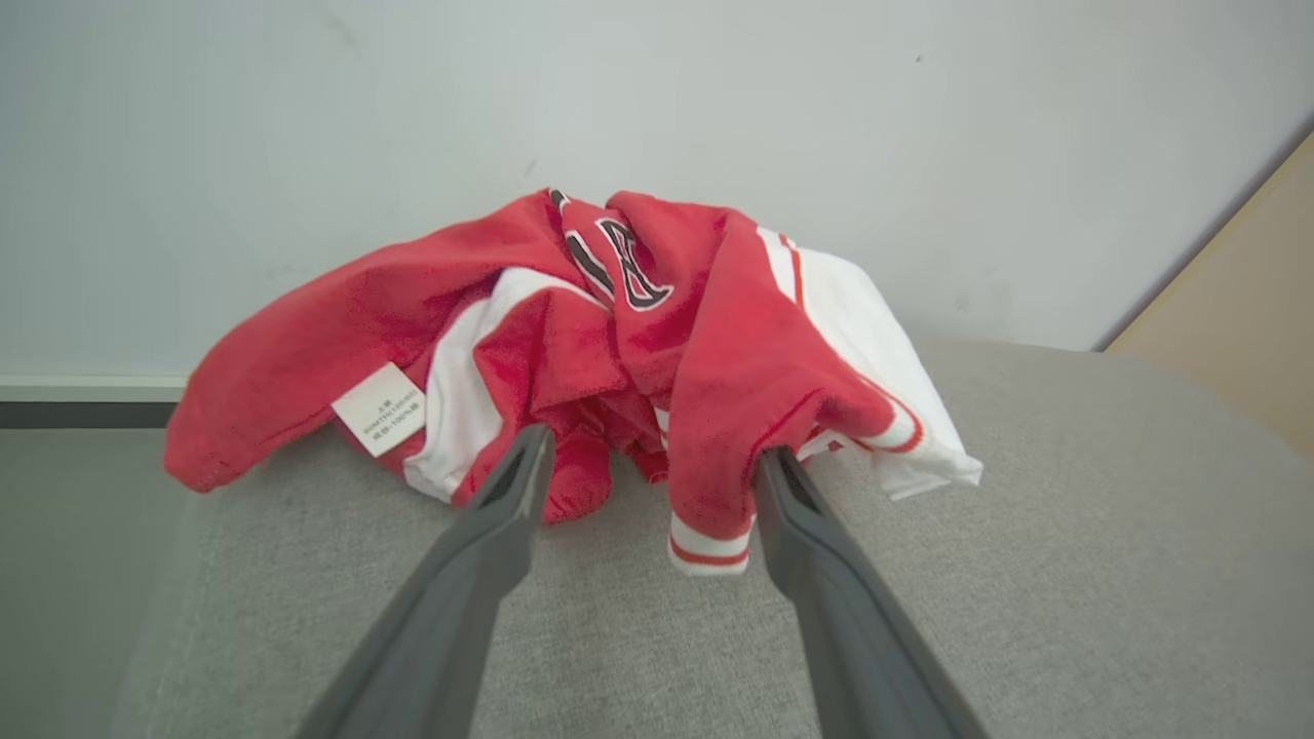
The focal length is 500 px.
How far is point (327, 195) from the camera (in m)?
0.443
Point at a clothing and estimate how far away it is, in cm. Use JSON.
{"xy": [638, 339], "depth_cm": 15.7}
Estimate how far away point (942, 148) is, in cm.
57.4
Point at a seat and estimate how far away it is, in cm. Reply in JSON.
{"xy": [1027, 575], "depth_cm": 21.1}
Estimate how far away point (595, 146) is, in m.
0.477
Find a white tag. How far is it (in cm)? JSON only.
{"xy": [380, 409], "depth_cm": 17.4}
